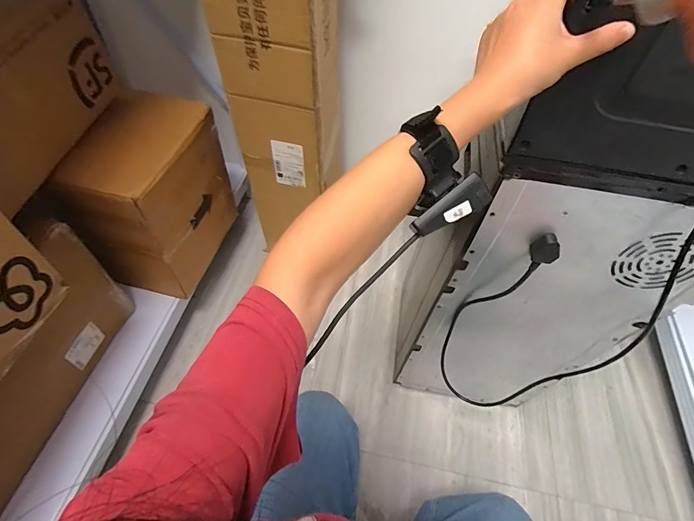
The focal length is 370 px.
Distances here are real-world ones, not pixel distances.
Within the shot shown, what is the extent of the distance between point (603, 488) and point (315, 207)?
1050 mm

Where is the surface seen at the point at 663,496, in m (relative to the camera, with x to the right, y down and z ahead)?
(0.747, 0.555, 0.882)

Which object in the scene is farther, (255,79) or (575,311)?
(255,79)

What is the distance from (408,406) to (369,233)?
0.802m

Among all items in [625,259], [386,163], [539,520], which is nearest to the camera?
[386,163]

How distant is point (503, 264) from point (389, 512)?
0.631 metres

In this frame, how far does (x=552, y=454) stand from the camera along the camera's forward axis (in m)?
0.921

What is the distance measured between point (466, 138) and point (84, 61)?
74.6 cm

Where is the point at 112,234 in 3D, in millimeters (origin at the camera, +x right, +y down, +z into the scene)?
(-450, -50, 718)

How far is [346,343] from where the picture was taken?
103.9 cm

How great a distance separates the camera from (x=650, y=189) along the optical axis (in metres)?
0.391

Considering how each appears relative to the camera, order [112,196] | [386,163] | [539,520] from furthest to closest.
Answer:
[539,520] → [112,196] → [386,163]

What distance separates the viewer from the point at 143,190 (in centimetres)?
68.9

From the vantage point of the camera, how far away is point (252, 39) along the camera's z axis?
0.667 meters

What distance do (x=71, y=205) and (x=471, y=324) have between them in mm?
729

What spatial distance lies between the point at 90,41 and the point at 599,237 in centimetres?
89.2

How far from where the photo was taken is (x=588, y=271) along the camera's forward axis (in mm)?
495

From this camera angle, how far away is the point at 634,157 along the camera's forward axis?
371 mm

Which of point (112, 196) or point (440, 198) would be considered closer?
point (440, 198)

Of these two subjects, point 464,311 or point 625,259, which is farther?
point 464,311

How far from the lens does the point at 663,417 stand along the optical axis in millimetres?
962

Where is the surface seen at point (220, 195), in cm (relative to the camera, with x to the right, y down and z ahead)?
(-32.8, -16.8, 97.1)

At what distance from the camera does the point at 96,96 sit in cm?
74.0
